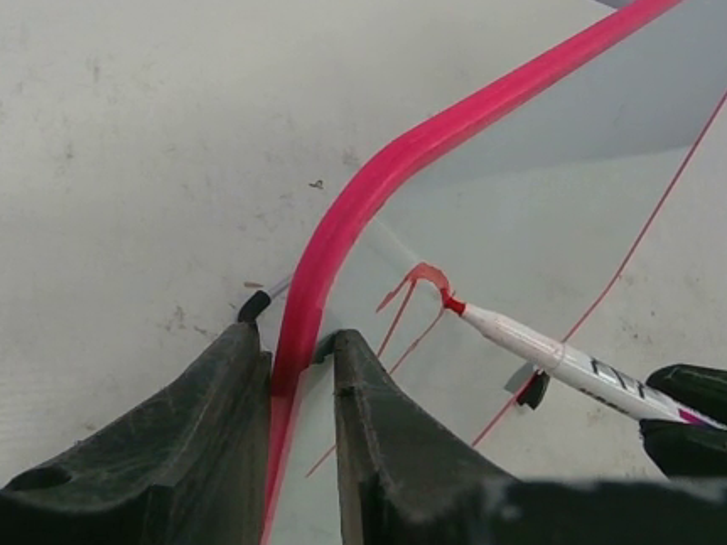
the spot at pixel (355, 385) depth from viewpoint ... 10.8 centimetres
the spot at pixel (554, 32)/the spot at pixel (88, 215) closer to camera ... The spot at pixel (88, 215)
range the spot at pixel (88, 215) to the spot at pixel (181, 520) ... 34.4 centimetres
the spot at pixel (85, 483) camera depth ... 7.0 centimetres
sensor-to-spot at pixel (181, 520) distance ... 6.5 centimetres
measured distance the spot at pixel (85, 483) to the spot at pixel (355, 385) ... 4.6 centimetres
